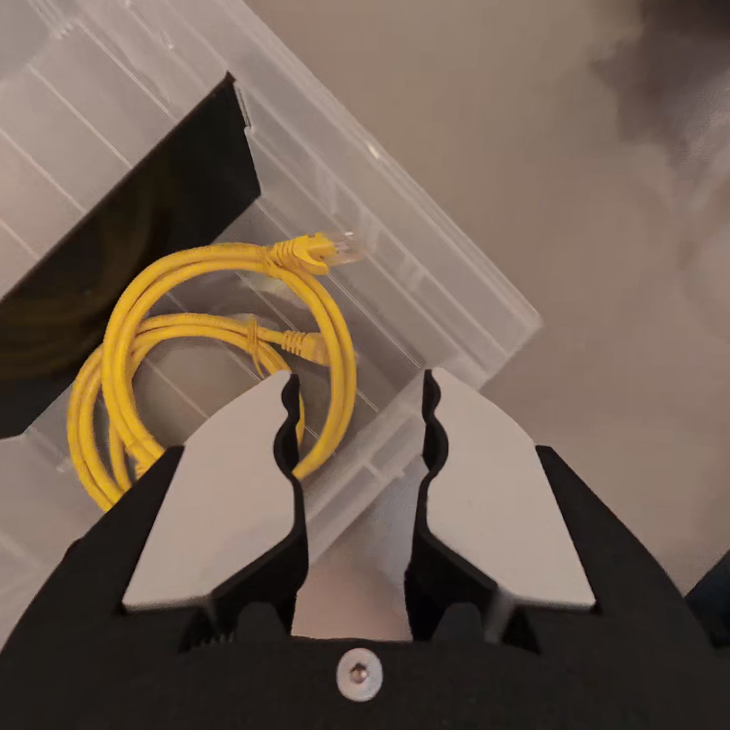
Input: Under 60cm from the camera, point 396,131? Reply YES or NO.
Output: YES
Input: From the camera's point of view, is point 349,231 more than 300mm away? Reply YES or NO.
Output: NO
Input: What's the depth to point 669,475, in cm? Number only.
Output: 22.8
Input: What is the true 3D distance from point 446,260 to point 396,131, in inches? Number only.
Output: 4.4
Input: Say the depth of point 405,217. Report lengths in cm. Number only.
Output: 16.5
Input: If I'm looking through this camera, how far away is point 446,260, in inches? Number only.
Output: 6.5
